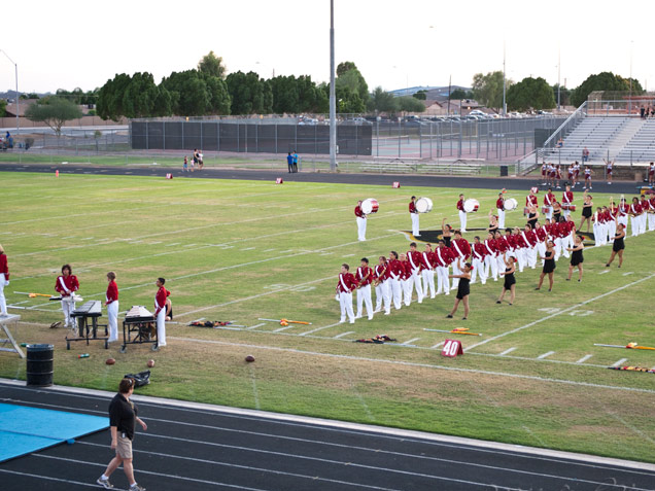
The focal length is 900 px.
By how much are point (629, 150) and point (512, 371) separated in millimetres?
49023

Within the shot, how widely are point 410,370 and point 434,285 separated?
7.10 metres

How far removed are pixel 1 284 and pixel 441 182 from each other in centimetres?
3871

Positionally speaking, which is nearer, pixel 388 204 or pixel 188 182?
pixel 388 204

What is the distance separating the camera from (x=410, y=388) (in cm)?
1541

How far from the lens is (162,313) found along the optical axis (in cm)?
1802

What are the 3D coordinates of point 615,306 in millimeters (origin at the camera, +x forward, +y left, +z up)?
(21758, -6844, -1446)

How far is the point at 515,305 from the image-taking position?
22054 mm

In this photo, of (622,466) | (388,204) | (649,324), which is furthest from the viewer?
(388,204)

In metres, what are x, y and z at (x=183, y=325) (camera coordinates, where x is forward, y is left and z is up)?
(19.87, 3.17, -1.77)

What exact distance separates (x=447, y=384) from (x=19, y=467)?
724 centimetres

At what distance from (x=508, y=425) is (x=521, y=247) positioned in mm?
13440

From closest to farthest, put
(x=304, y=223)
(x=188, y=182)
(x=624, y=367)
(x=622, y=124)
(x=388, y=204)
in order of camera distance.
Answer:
(x=624, y=367) < (x=304, y=223) < (x=388, y=204) < (x=188, y=182) < (x=622, y=124)

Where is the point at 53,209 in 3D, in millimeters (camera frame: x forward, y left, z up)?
(41656, 12762, 1677)

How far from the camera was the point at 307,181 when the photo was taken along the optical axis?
57098 mm

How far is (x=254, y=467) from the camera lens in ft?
38.9

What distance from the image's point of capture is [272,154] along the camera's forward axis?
261 ft

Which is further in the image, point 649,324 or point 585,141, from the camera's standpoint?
point 585,141

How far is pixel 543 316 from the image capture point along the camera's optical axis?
68.4 feet

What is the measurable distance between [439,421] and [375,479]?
251 centimetres

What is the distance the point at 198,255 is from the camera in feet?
94.5

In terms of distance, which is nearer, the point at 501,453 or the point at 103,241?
the point at 501,453

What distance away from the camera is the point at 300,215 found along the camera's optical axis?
129 feet
